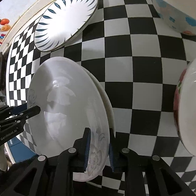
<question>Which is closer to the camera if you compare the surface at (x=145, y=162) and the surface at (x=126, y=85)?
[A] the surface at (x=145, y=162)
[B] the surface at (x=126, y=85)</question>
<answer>[A]</answer>
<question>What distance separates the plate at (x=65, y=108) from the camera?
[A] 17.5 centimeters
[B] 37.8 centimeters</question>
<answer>[A]</answer>
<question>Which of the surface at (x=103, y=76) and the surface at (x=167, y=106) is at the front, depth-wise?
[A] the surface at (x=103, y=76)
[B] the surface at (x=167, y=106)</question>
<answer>[B]</answer>
